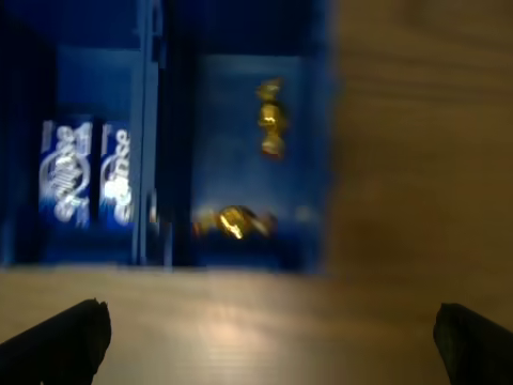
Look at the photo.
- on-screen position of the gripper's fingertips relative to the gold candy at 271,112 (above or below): below
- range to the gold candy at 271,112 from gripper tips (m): 0.18
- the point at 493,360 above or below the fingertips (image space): below
